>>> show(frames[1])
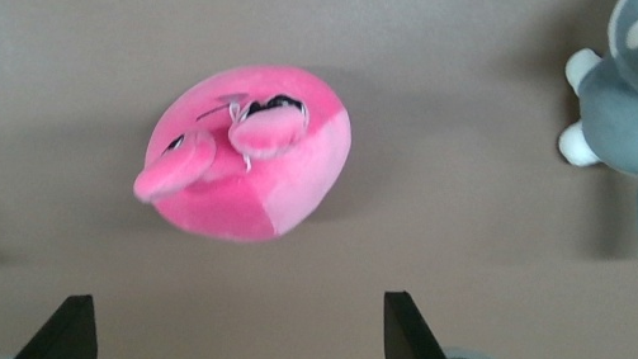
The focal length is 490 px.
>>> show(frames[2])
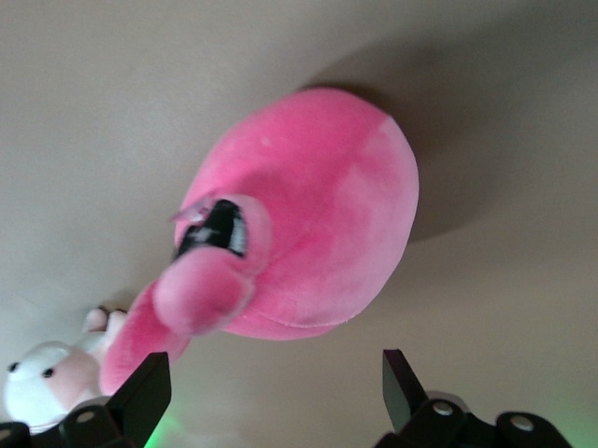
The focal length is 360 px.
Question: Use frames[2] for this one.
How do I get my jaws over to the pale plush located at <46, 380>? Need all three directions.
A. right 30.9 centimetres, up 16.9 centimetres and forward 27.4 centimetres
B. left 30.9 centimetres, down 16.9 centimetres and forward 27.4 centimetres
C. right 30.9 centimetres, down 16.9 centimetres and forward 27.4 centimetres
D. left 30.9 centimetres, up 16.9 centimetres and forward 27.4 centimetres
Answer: B.

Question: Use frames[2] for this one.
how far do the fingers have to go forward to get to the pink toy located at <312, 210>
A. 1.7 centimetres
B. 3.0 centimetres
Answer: A.

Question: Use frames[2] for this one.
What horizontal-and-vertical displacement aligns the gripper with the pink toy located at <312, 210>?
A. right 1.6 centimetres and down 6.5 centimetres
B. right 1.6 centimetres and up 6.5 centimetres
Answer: B.

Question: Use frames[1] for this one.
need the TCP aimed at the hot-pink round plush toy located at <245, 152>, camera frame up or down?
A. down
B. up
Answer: B.

